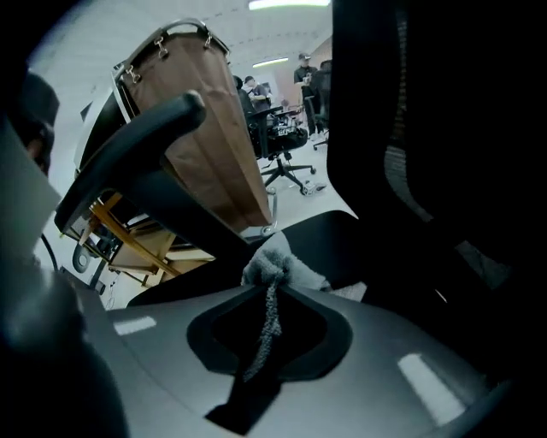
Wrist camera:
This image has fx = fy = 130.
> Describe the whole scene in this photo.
A wide-angle wrist view shows a grey cloth at the gripper, in front of a black office chair. Behind it is a large brown fabric hamper hung on a metal frame, next to some wooden furniture. People and more office chairs are in the background of a bright room.
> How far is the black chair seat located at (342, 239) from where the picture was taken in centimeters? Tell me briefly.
The camera sees the black chair seat located at (342, 239) at a depth of 16.0 centimetres.
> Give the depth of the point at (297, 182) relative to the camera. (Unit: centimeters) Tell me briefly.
The z-distance from the camera to the point at (297, 182) is 115.4 centimetres.
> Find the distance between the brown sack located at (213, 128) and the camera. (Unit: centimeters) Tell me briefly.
The brown sack located at (213, 128) appears at a camera distance of 34.6 centimetres.
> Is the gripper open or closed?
Closed on the cloth
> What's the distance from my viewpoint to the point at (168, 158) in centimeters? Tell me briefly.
The point at (168, 158) lies at roughly 36.5 centimetres from the camera.
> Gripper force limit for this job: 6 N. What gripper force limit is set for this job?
6 N
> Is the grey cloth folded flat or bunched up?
Bunched up
